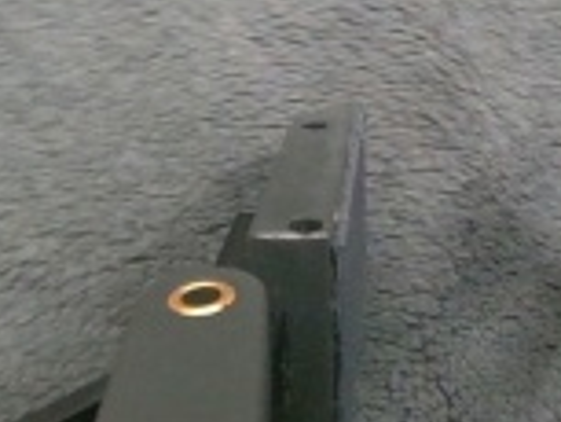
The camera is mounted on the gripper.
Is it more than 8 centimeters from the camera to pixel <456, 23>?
Yes

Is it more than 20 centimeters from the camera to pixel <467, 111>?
No

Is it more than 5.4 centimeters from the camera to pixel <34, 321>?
Yes

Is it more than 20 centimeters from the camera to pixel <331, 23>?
No

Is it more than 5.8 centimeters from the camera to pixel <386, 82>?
Yes

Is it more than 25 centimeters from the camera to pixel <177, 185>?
No

